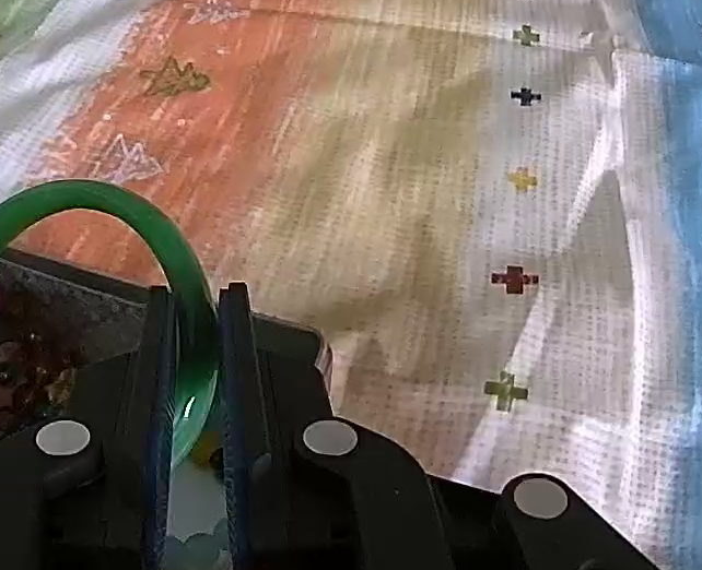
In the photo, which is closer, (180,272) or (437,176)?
(180,272)

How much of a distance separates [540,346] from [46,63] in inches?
11.82

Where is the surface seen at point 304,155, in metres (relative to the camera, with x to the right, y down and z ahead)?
(-0.022, -0.061, 0.314)

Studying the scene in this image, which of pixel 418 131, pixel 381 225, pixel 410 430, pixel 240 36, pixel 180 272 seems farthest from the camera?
pixel 240 36

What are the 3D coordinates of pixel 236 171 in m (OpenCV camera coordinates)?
(-0.053, -0.052, 0.305)

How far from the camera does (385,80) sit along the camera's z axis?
0.35m

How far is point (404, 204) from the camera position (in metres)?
0.30

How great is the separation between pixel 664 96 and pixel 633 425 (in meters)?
0.20

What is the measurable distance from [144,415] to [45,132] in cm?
27.5

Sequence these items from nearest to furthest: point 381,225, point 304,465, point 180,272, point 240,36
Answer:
point 304,465 < point 180,272 < point 381,225 < point 240,36

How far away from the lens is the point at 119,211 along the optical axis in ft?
0.41

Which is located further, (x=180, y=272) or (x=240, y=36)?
(x=240, y=36)

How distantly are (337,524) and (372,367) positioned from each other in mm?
173

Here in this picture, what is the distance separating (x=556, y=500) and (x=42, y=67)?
36.1cm

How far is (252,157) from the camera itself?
31.1 centimetres

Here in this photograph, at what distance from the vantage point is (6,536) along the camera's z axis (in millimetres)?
60

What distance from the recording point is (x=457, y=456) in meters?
0.23

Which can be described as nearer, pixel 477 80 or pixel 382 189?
pixel 382 189

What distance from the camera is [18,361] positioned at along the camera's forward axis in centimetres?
22.5

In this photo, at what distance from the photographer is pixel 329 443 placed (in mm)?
82

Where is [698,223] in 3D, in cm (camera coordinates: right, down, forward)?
(17.4, -2.2, 30.2)

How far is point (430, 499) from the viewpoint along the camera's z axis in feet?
0.25

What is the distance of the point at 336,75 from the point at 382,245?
0.11m
